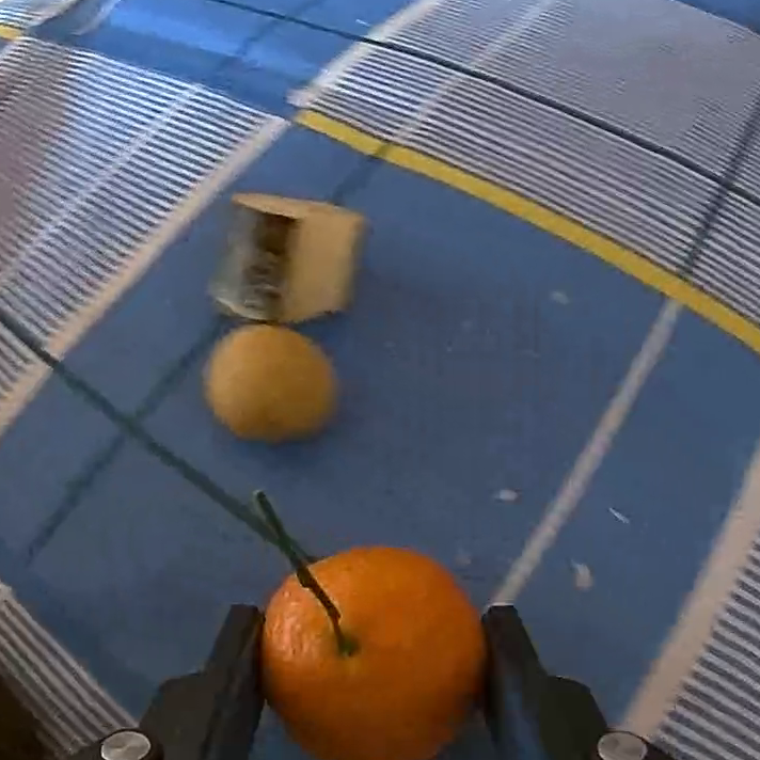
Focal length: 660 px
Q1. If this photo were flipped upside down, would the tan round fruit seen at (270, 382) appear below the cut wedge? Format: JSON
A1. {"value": "no"}

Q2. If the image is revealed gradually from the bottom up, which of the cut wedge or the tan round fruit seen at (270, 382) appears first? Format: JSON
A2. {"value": "the tan round fruit"}

